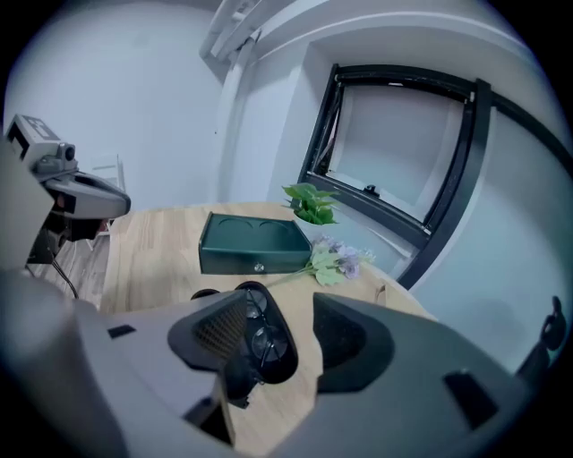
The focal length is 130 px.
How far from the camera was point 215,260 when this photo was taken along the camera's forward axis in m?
0.245

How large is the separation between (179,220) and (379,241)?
0.961 metres

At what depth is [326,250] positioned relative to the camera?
0.320 metres

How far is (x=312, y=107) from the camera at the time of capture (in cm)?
69.1

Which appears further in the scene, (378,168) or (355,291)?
(378,168)

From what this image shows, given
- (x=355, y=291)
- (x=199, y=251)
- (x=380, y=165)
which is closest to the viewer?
(x=199, y=251)

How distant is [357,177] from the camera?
857 millimetres

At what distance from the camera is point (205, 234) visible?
254mm

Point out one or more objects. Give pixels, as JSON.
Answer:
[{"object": "glasses", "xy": [260, 338]}, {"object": "case", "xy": [269, 358]}]

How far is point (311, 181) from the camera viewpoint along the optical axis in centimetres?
94.0

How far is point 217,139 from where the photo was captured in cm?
101.9

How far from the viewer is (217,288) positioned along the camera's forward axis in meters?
0.240

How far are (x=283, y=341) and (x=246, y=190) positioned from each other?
1.090 meters

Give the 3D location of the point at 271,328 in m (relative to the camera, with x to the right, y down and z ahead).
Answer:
(-0.016, 0.158, 0.181)

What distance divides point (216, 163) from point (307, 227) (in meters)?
1.217

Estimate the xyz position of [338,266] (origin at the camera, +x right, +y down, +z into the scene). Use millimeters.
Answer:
(142, 98, 318)

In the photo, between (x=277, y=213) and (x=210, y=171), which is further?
(x=210, y=171)

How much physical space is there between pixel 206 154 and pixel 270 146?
0.840m
